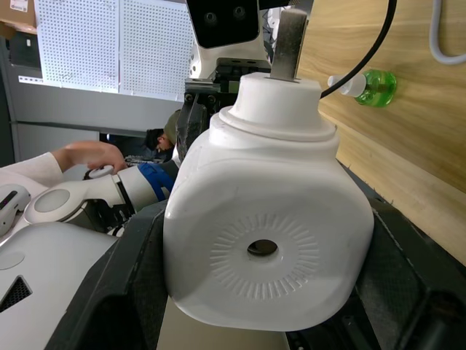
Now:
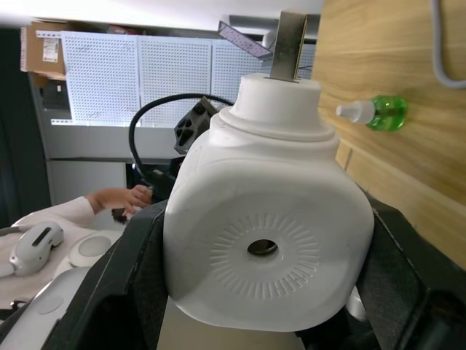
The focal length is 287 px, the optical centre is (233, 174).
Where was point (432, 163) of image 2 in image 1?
[416, 140]
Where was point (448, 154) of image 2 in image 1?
[433, 130]
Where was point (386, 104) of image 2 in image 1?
[377, 79]
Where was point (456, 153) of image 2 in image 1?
[441, 129]
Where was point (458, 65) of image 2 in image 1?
[453, 41]
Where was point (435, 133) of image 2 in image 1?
[423, 110]
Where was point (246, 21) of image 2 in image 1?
out of view
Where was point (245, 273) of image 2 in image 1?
moved
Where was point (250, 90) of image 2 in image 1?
on the gripper
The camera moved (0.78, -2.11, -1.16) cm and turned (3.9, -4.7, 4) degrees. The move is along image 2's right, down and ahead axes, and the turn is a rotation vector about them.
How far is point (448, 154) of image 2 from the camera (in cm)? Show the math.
In image 1: (433, 130)
Lens distortion: too large to triangulate
Depth ≈ 29.4 cm
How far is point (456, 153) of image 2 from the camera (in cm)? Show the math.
In image 1: (441, 129)
Lens distortion: too large to triangulate
Depth ≈ 28.5 cm
